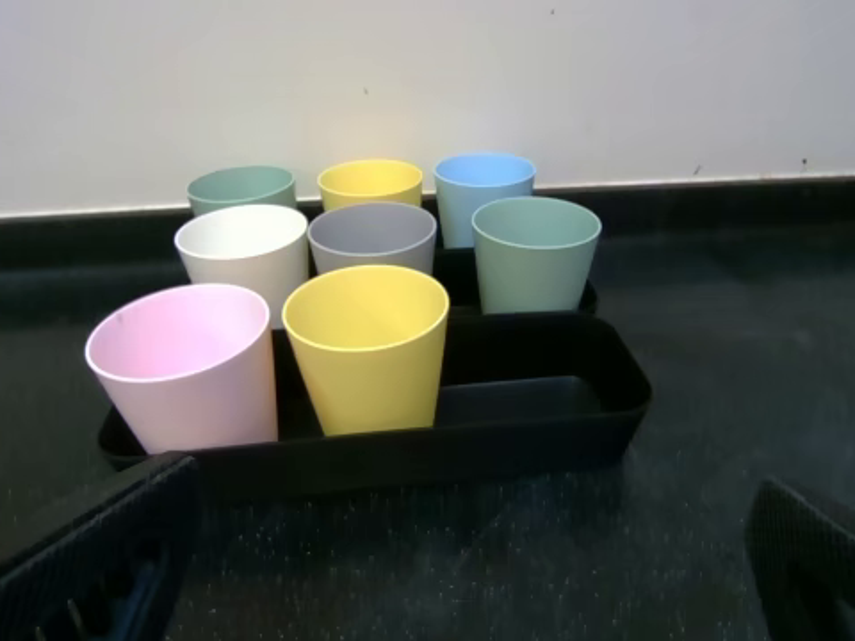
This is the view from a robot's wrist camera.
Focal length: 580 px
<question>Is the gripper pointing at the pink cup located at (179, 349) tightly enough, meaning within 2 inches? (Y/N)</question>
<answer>N.</answer>
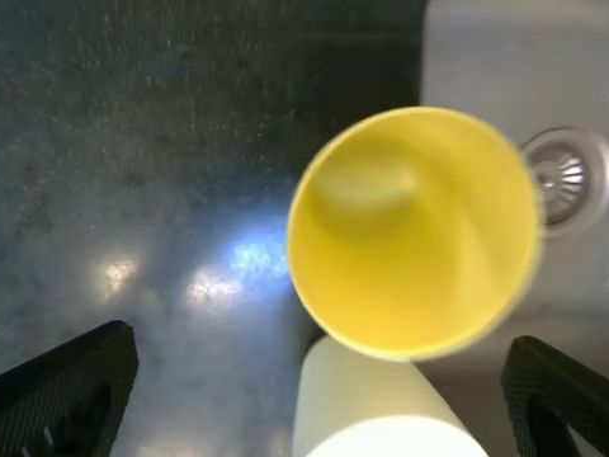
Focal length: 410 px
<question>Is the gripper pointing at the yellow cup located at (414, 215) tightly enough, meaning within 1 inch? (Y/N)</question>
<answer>N.</answer>
